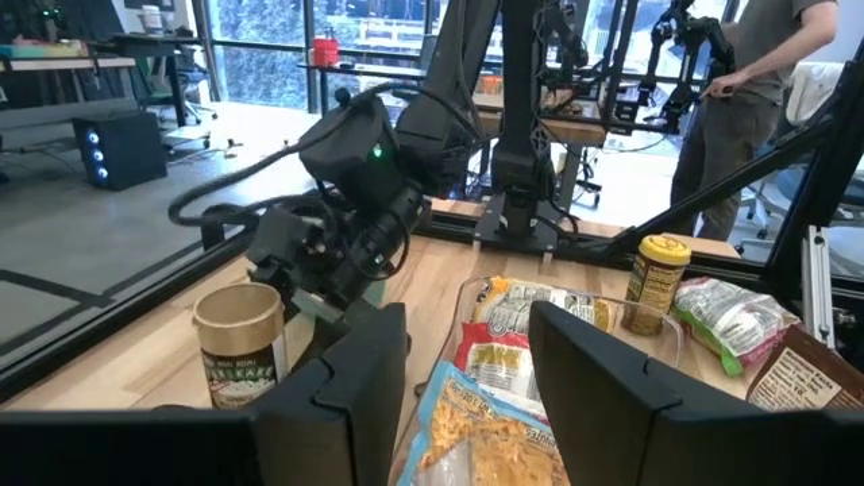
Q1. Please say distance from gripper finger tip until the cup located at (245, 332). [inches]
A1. 8 in

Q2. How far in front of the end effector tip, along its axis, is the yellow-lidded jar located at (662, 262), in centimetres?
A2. 33 cm

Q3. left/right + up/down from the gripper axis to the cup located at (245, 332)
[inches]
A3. 5 in left, 3 in down

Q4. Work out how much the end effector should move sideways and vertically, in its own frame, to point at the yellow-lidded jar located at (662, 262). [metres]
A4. 0.23 m right, 0.11 m down

